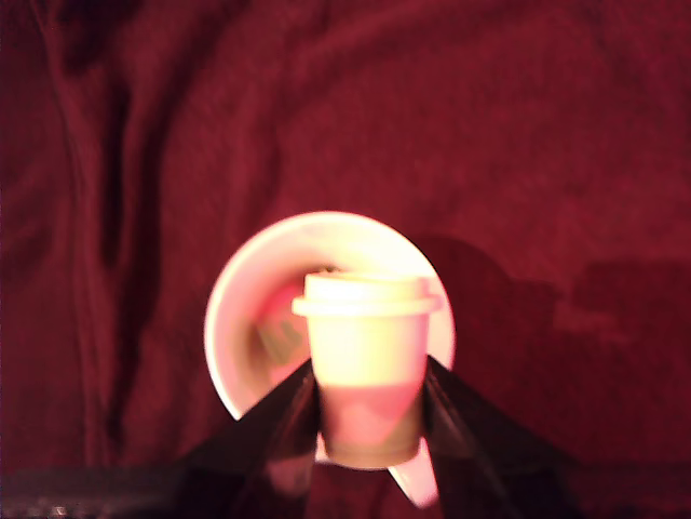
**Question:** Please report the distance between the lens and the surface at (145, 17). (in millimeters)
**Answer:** ~266 mm

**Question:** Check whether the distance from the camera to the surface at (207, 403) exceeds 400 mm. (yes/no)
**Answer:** no

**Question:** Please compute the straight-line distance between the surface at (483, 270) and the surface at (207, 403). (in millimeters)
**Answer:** ~150 mm

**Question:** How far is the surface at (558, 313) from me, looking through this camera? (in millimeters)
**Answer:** ~251 mm

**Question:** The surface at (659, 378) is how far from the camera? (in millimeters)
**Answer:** ~247 mm

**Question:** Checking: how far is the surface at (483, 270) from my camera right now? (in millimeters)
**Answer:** ~254 mm

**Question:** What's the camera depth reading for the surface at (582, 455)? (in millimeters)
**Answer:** ~235 mm

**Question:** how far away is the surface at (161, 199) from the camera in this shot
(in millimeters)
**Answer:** ~246 mm

